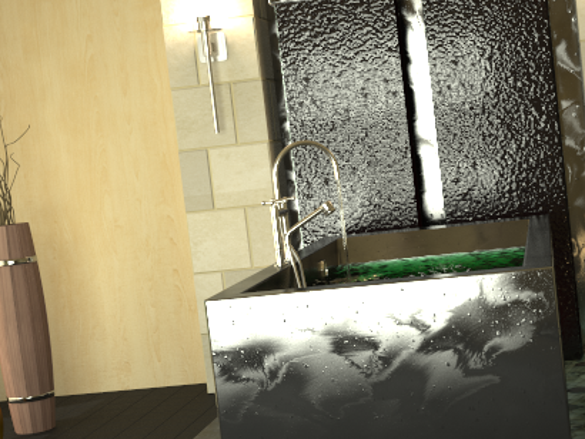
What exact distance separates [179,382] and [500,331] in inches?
131

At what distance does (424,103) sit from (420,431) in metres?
2.89

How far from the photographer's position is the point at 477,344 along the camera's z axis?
3750mm

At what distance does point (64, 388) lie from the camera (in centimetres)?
693

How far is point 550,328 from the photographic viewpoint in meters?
3.70

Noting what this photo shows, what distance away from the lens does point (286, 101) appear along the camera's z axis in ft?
20.5

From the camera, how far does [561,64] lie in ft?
20.5

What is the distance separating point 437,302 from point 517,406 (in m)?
0.39

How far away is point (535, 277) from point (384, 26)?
2.69 meters

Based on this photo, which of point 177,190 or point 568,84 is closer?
point 568,84

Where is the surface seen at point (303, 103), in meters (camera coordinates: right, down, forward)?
(0.06, -0.57, 6.24)

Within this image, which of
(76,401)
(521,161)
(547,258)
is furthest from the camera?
(76,401)

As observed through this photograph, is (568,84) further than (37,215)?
No

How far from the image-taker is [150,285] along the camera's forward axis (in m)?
6.79

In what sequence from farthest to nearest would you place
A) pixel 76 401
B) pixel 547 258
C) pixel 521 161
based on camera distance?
pixel 76 401 > pixel 521 161 > pixel 547 258

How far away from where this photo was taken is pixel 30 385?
235 inches

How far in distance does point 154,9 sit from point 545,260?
11.1 feet

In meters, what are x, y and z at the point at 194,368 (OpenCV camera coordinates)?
(-0.51, 0.79, 6.77)

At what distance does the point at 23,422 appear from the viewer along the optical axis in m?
6.01

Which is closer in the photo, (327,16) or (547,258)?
(547,258)

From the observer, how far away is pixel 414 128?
643 centimetres

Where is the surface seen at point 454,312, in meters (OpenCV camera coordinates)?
(0.48, 0.28, 3.76)

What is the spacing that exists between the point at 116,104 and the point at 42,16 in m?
0.61
